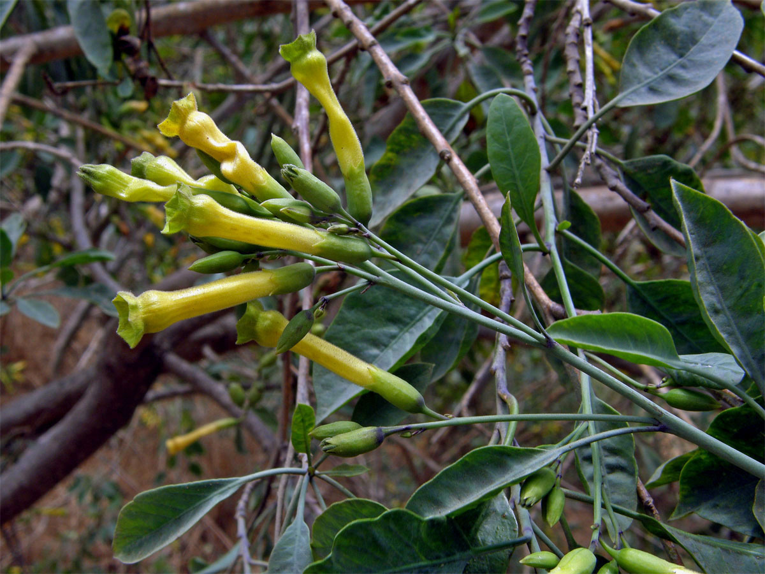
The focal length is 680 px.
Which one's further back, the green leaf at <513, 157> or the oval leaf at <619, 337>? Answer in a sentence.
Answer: Given the green leaf at <513, 157> and the oval leaf at <619, 337>, the farther one from the lens is the green leaf.
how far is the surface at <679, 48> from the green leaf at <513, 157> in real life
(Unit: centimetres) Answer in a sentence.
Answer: Measured in 3D, the distance from the green leaf at <513, 157> to the surface at <679, 48> is 6.4 cm.
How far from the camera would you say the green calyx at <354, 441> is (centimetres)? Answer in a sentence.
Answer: Seen from the camera, the green calyx at <354, 441> lies at a depth of 13.1 cm.
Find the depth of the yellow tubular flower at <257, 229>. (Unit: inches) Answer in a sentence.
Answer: The yellow tubular flower at <257, 229> is at a depth of 4.8 in.
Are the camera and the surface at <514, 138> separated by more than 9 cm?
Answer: Yes.
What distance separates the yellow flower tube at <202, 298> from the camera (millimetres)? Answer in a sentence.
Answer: The estimated depth of the yellow flower tube at <202, 298> from the camera is 124 mm.
